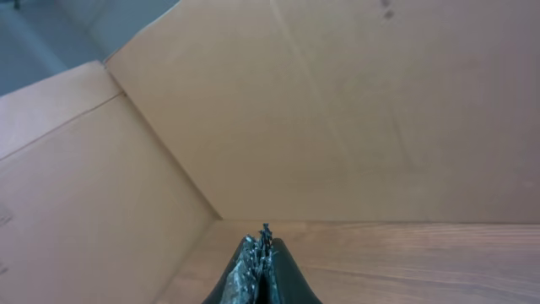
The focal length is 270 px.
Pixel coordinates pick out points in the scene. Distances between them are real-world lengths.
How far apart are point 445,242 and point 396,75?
0.418m

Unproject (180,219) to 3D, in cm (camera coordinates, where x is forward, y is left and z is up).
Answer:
(114.5, 36.6, -28.6)

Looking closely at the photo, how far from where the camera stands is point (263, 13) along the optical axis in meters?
0.569

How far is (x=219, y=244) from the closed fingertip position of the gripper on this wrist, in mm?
1074

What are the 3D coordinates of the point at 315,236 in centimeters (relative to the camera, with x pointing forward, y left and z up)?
(87.0, -15.1, -27.3)

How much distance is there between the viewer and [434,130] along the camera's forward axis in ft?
1.818

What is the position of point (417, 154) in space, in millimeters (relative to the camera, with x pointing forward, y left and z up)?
(603, -331, -9)

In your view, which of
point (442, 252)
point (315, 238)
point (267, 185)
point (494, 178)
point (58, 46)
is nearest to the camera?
point (494, 178)

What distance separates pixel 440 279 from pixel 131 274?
94.9 cm

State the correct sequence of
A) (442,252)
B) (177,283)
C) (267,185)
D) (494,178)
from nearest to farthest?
(494,178)
(442,252)
(267,185)
(177,283)

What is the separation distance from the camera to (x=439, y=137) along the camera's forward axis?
1.827ft

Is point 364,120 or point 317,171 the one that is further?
point 317,171

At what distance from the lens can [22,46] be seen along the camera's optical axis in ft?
10.067

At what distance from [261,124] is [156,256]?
2.245 feet

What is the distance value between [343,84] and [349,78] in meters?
0.020

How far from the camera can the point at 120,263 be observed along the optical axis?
3.090ft

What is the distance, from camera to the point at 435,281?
585mm

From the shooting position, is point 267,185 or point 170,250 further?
point 170,250

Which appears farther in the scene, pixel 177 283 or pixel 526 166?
pixel 177 283

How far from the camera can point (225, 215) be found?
1189mm

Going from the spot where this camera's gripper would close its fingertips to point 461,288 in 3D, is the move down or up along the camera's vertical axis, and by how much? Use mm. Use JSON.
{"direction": "down", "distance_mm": 245}

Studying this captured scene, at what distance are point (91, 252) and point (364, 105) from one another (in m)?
0.938

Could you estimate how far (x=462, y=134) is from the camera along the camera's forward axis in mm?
532

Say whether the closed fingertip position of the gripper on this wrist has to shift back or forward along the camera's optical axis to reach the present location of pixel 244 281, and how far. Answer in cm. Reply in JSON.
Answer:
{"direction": "back", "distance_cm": 3.2}

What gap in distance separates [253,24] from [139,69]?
0.464 m

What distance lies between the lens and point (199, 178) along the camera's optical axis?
1103 mm

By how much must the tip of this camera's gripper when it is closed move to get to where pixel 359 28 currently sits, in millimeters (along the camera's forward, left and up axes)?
(408, -170, 261)
